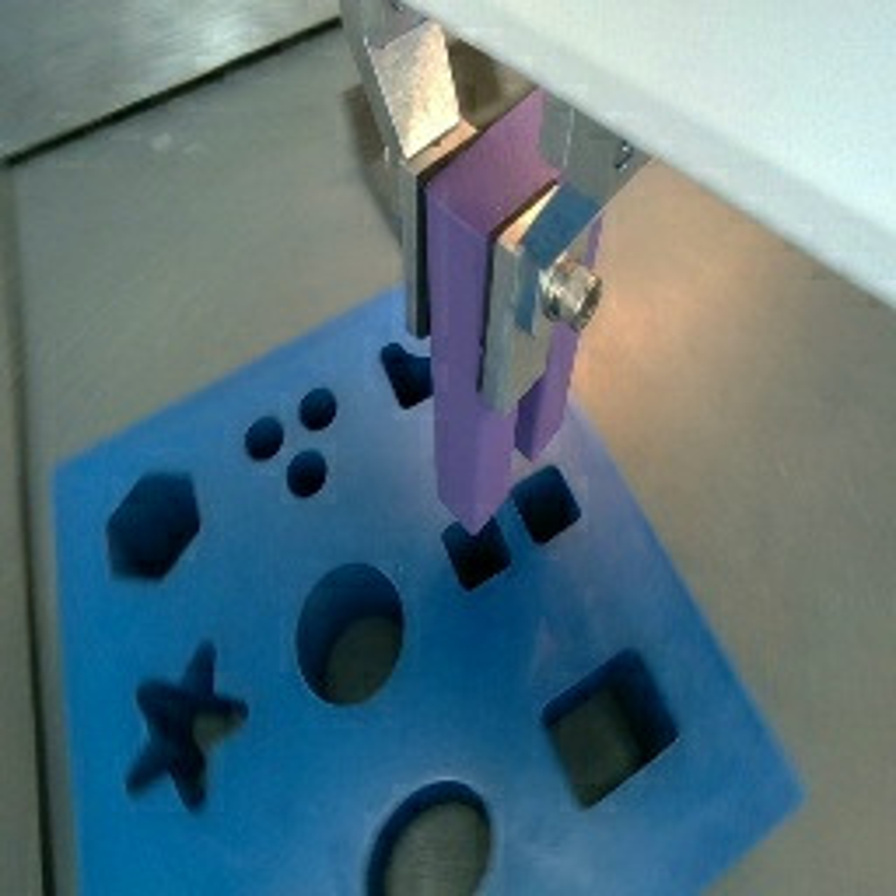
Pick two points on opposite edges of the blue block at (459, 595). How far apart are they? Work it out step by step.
True span ≈ 25.4 cm
Endpoints: (61, 595), (687, 595)
Span in the image = 687 − 61 = 626 px
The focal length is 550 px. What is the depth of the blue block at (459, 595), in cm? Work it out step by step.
Distance = focal length × true span ÷ span in the image = 550 × 25.4 ÷ 626 = 22.3 cm
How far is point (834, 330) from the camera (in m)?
0.319
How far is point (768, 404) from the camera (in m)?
0.301
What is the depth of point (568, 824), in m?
0.183
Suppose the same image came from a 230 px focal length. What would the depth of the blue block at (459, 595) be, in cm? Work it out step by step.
Distance = focal length × true span ÷ span in the image = 230 × 25.4 ÷ 626 = 9.3 cm
